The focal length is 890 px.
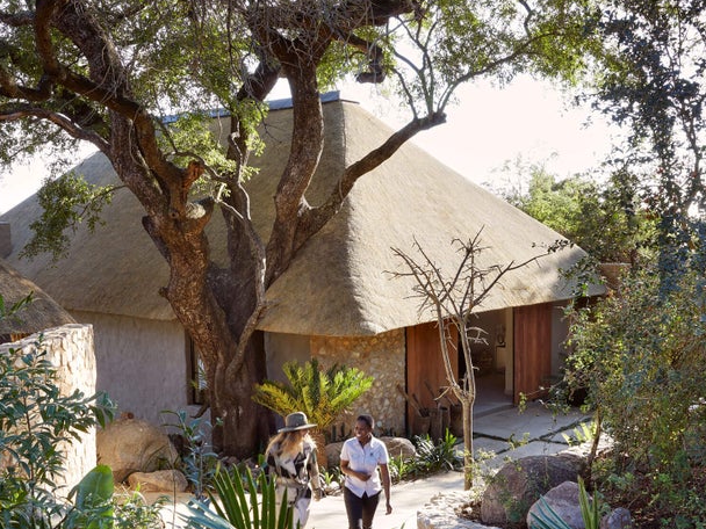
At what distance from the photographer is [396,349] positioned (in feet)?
42.4

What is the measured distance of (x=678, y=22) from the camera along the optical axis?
25.4ft

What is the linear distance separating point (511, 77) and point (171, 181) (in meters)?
4.47

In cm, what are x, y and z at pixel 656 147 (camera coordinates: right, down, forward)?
(242, -93, 712)

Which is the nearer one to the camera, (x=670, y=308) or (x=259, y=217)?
(x=670, y=308)

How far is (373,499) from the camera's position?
7.14 meters

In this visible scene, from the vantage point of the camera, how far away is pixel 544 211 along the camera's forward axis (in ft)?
69.7

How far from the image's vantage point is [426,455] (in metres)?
11.6

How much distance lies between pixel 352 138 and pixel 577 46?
14.7ft

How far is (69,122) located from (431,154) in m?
6.95

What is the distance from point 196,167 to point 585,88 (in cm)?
477

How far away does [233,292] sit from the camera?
12.9 metres

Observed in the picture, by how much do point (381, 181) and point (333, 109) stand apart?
1.64 meters

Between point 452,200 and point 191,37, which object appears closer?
point 191,37

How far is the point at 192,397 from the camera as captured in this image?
1451cm

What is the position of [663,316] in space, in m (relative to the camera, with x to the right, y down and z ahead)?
(2.38, 0.40, 6.78)

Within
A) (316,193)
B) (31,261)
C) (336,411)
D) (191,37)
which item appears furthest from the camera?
(31,261)

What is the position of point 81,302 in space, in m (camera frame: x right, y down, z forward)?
(-4.56, 0.64, 15.21)

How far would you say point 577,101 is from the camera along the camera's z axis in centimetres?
765

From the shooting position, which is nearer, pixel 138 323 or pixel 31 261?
pixel 138 323

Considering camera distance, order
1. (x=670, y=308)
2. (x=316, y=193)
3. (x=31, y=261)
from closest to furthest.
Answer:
(x=670, y=308), (x=316, y=193), (x=31, y=261)

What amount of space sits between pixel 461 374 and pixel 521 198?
1166 cm

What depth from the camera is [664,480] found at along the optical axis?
6.55 m
